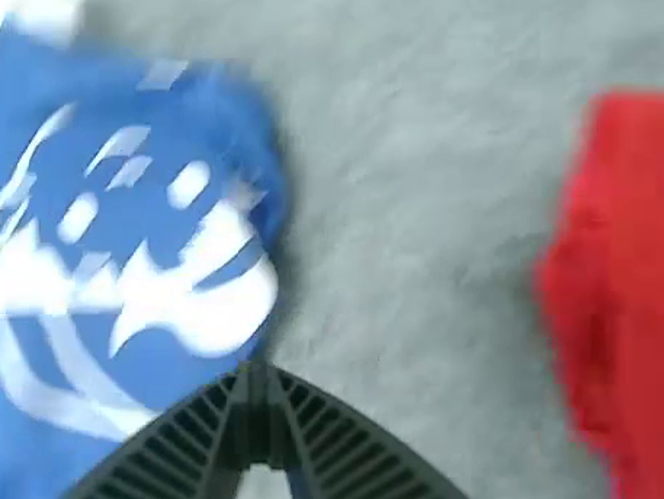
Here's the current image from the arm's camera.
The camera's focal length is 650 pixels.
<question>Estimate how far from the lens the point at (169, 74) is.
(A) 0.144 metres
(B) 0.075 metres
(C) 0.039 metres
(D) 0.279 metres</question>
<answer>D</answer>
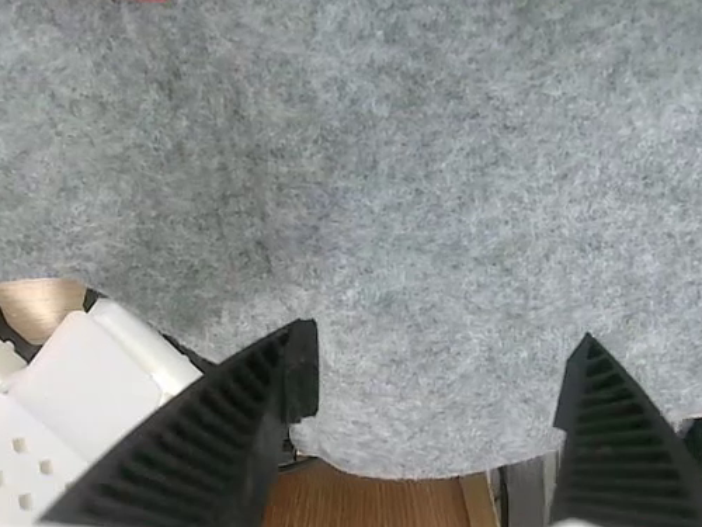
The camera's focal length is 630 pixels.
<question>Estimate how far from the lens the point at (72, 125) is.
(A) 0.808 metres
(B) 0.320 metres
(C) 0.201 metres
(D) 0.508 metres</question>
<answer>C</answer>
